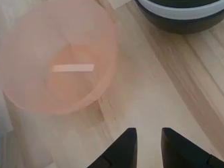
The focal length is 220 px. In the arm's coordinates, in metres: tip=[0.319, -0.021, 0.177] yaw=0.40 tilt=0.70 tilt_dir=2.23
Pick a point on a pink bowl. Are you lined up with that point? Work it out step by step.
Pink bowl: pixel (55, 53)
Where the gripper would land if lowered vertically: (170, 156)
Gap right in the image ≈ -0.182 m
Gap up in the image ≈ 0.169 m
Image right, in the arm's axes = (cos(yaw), sin(yaw)) = (cos(0.40), sin(0.40)) = (0.921, 0.389)
Image up, in the arm's axes = (-sin(yaw), cos(yaw)) = (-0.389, 0.921)
Move = gap right * image right + gap up * image up = -0.182 * (0.921, 0.389) + 0.169 * (-0.389, 0.921) = (-0.233, 0.085) m
Goal = tip + move = (0.319, -0.021) + (-0.233, 0.085) = (0.086, 0.064) m
Distance to move = sqrt((-0.233)^2 + 0.085^2) = 0.248 m
Lined up (within 0.02 m)? 0.248 >= 0.02, so no
